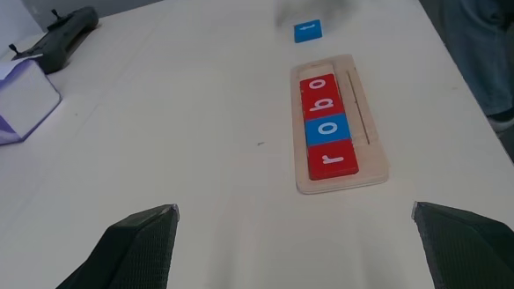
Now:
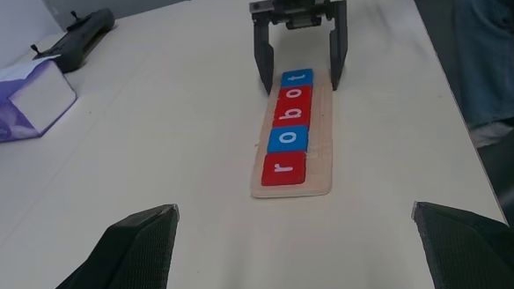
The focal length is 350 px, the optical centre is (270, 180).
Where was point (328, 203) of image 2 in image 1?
[385, 196]
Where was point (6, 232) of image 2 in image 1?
out of view
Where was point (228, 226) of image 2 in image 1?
[270, 229]
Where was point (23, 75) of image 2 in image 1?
[1, 75]
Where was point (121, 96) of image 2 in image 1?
[115, 95]
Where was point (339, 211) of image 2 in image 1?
[400, 205]
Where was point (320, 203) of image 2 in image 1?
[376, 197]
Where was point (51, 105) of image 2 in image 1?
[35, 106]
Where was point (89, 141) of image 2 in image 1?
[83, 144]
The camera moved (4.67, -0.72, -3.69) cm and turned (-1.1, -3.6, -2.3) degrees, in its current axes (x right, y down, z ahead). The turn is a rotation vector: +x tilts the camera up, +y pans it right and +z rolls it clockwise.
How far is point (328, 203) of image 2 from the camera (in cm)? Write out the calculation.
In image 1: (385, 196)
Lens distortion: small
Corrected for the turn = (385, 196) rotated by (1.1, 3.6, 2.3) degrees = (409, 195)
Disparity in x = 409 − 328 = 81 px
Pixels from centre = 409 − 270 = 139 px
Depth = (focal length × move right − pixels from centre × move ahead) / disparity = (350 × 4.67 − 139 × (-3.69)) / 81 = (1634.5 − (-512.91)) / 81 = 2147.41 / 81 = 26.5 cm
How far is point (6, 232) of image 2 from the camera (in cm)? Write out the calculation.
In image 1: out of view, so can't triangulate
Depth by eye ≈ 35.8 cm
